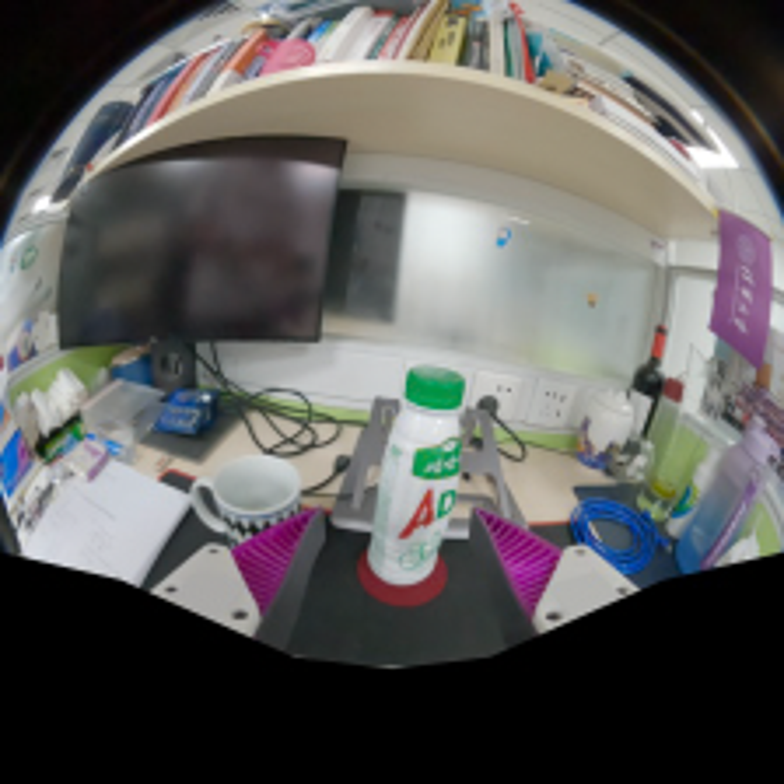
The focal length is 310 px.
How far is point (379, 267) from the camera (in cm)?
47.2
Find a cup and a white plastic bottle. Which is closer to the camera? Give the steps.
Cup: pixel (250, 495), depth ≈ 25.6 cm
White plastic bottle: pixel (421, 470), depth ≈ 17.5 cm
Depths: 17.5 < 25.6
Closer: white plastic bottle
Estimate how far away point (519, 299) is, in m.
0.477
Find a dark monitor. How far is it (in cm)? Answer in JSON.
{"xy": [225, 239], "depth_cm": 35.5}
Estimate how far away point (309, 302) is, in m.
0.419
